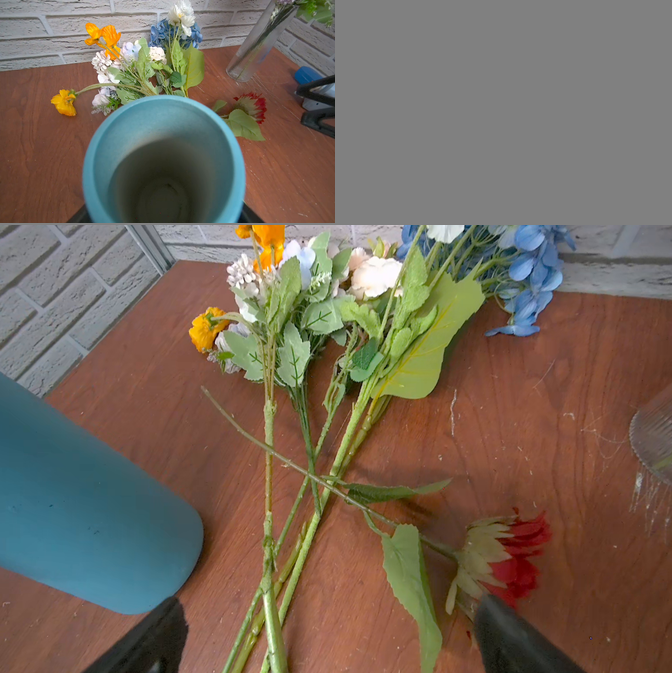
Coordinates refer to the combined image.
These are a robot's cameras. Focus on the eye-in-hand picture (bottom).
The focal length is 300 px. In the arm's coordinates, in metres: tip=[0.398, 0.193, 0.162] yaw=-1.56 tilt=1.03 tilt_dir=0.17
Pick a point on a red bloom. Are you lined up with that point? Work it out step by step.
Red bloom: pixel (505, 556)
Going straight down, the gripper lands at: (384, 627)
Gap right in the image: about 0.077 m
Gap up in the image: about 0.031 m
Image right, in the arm's axes = (cos(yaw), sin(yaw)) = (cos(-1.56), sin(-1.56)) = (0.011, -1.000)
Image up, in the arm's axes = (-sin(yaw), cos(yaw)) = (1.000, 0.011)
Move = gap right * image right + gap up * image up = 0.077 * (0.011, -1.000) + 0.031 * (1.000, 0.011) = (0.032, -0.077) m
Target = tip + move = (0.398, 0.193) + (0.032, -0.077) = (0.430, 0.116) m
Distance to move = sqrt(0.032^2 + (-0.077)^2) = 0.083 m
Lined up (within 0.02 m)? 0.083 >= 0.02, so no
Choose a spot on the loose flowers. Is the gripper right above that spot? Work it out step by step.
Loose flowers: pixel (294, 355)
Going straight down, the gripper lands at: (384, 627)
Gap right in the image: about -0.068 m
Gap up in the image: about 0.227 m
Image right, in the arm's axes = (cos(yaw), sin(yaw)) = (cos(-1.56), sin(-1.56)) = (0.011, -1.000)
Image up, in the arm's axes = (-sin(yaw), cos(yaw)) = (1.000, 0.011)
Move = gap right * image right + gap up * image up = -0.068 * (0.011, -1.000) + 0.227 * (1.000, 0.011) = (0.226, 0.070) m
Target = tip + move = (0.398, 0.193) + (0.226, 0.070) = (0.624, 0.263) m
Distance to move = sqrt(0.226^2 + 0.070^2) = 0.237 m
Lined up (within 0.02 m)? 0.237 >= 0.02, so no
